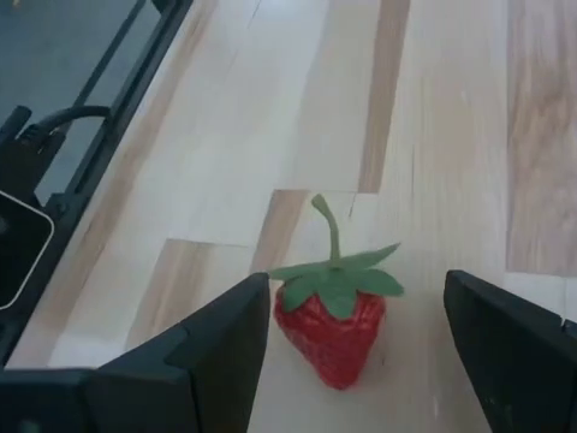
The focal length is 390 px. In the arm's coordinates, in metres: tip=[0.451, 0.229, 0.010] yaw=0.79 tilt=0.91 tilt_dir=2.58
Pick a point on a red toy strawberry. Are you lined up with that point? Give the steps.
Red toy strawberry: pixel (332, 337)
Going straight down, the gripper lands at: (359, 285)
Gap right in the image ≈ -0.006 m
Gap up in the image ≈ -0.016 m
Image right, in the arm's axes = (cos(yaw), sin(yaw)) = (cos(0.79), sin(0.79)) = (0.704, 0.710)
Image up, in the arm's axes = (-sin(yaw), cos(yaw)) = (-0.710, 0.704)
Move = gap right × image right + gap up × image up = -0.006 × (0.704, 0.710) + (-0.016) × (-0.710, 0.704) = (0.007, -0.016) m
Target = tip + move = (0.451, 0.229) + (0.007, -0.016) = (0.458, 0.213) m
Distance to move = √(0.007² + (-0.016)²) = 0.017 m
Lined up (within 0.02 m)? 0.017 < 0.02, so yes
